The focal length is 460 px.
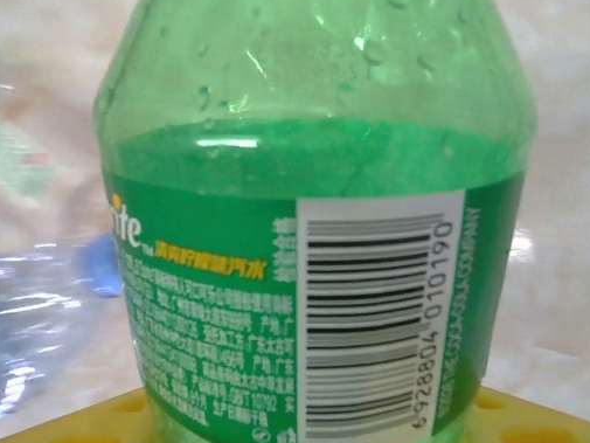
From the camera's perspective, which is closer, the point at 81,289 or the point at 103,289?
the point at 103,289

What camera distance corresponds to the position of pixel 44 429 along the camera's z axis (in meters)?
0.070

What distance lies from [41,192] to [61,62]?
102mm

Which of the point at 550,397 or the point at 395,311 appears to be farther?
the point at 550,397

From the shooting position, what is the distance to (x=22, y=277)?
28.2 cm

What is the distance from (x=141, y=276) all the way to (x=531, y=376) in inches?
9.26

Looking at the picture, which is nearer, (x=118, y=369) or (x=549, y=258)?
(x=549, y=258)

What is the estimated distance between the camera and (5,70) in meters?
0.280

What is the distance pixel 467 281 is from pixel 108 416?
6.0 cm

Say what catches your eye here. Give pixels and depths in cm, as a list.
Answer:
- green bottle [313,240]: 4.7 cm

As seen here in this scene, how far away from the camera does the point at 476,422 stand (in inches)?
2.82

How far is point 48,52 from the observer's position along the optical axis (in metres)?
0.274

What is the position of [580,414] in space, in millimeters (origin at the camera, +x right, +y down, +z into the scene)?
(145, 98, 228)

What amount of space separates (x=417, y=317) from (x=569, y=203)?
8.37 inches

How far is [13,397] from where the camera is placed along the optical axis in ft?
0.859

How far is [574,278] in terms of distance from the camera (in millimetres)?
226

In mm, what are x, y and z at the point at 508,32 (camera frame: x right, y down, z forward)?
(105, -93, 227)

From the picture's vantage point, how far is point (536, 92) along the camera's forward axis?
226 mm
